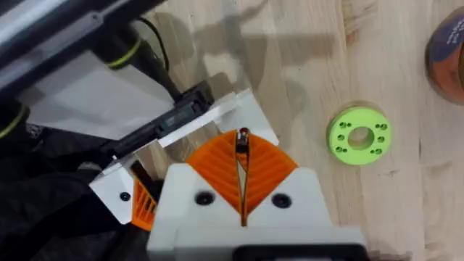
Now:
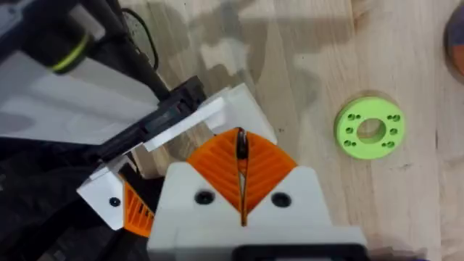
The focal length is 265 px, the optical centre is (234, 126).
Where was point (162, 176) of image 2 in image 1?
[161, 178]
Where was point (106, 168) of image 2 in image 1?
[118, 164]
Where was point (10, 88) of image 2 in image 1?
[64, 81]
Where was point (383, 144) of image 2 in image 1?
[371, 151]
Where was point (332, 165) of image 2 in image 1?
[324, 171]
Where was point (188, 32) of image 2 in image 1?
[193, 42]
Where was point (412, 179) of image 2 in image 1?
[398, 185]
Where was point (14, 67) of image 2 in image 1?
[74, 62]
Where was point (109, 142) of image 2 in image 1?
[126, 138]
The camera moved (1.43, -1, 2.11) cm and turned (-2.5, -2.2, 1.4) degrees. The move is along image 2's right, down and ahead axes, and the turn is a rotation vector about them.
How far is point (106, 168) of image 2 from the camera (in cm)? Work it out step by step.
Match in image 1: (118, 164)
Lens distortion: small
With the camera's turn undone = (118, 164) rotated by (2.5, 2.2, -1.4) degrees = (131, 154)
Parallax in x = 131 - 106 = 25 px
Pixels from centre = 131 - 234 = -103 px
Depth = (focal length · move right - pixels from centre · move ahead) / parallax = (265 · 1.43 - (-103) · 2.11) / 25 = (378.95 - (-217.33)) / 25 = 596.28 / 25 = 23.9 cm
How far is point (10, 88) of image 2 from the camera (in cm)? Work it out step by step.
Match in image 1: (64, 81)
Lens distortion: small
With the camera's turn undone = (64, 81) rotated by (2.5, 2.2, -1.4) degrees = (76, 74)
Parallax in x = 76 - 10 = 66 px
Pixels from centre = 76 - 234 = -158 px
Depth = (focal length · move right - pixels from centre · move ahead) / parallax = (265 · 1.43 - (-158) · 2.11) / 66 = (378.95 - (-333.38)) / 66 = 712.33 / 66 = 10.8 cm
